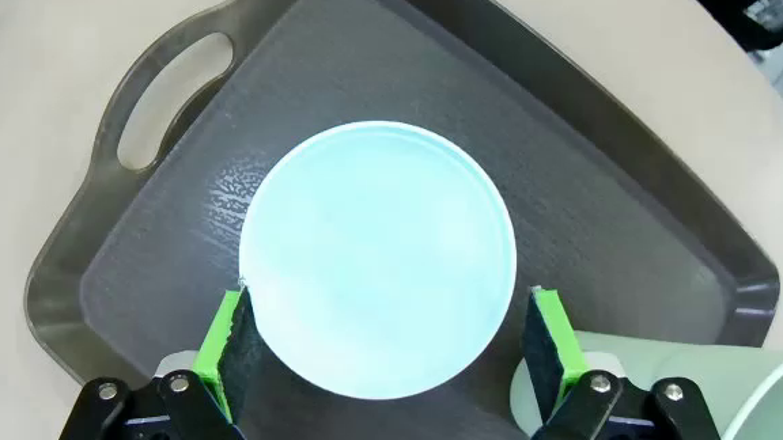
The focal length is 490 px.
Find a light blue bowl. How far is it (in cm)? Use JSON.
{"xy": [379, 258], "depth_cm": 19.5}
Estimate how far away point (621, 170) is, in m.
0.27
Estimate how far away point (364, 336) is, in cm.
18.8
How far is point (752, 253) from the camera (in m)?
0.26
